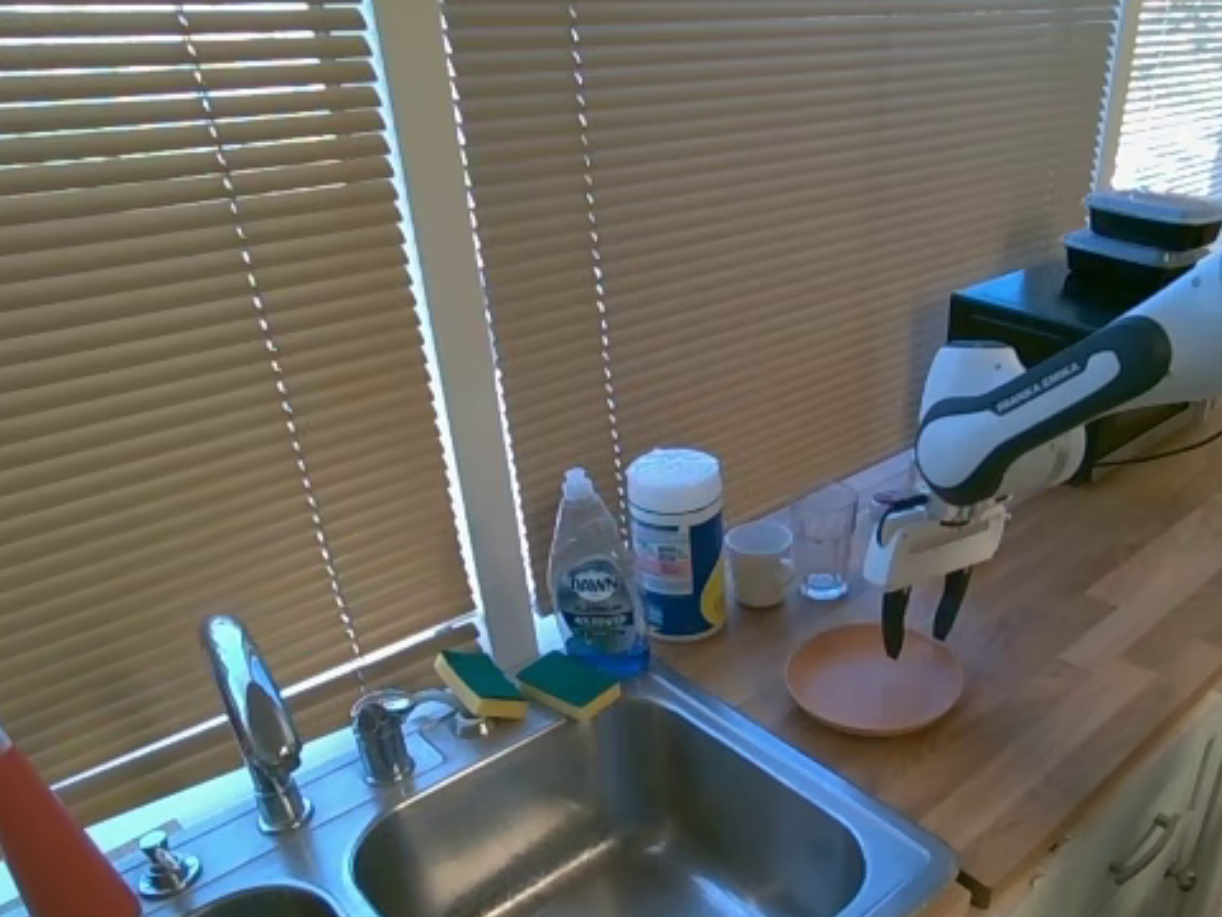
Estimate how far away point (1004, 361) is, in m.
0.994
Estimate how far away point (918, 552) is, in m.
1.069
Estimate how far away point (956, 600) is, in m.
1.170
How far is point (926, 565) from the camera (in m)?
1.087
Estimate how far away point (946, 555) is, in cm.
110.7
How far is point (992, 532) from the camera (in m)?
1.152
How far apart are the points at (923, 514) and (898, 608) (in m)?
0.107
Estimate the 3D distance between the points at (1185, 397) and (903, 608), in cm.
38.3
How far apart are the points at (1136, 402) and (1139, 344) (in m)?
0.050
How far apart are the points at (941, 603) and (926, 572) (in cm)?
10.2
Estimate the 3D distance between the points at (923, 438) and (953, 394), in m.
0.102
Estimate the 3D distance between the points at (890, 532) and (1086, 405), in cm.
26.9
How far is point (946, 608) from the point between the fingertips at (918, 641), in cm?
5.1
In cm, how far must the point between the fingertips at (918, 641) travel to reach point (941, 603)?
5.4
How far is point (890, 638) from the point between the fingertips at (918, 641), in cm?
5.4
